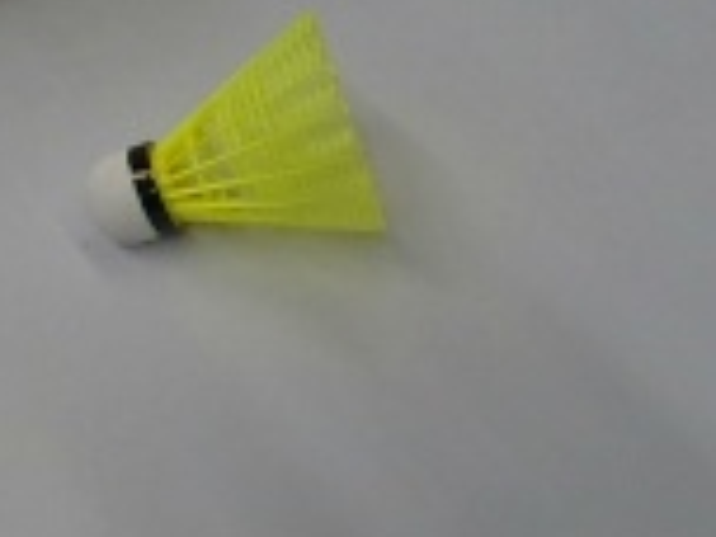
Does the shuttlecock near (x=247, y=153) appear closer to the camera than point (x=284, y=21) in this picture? yes
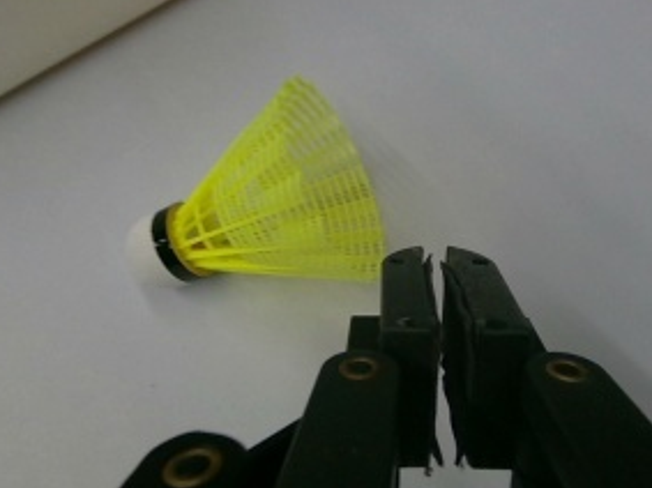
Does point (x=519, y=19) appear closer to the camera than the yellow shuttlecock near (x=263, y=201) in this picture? no
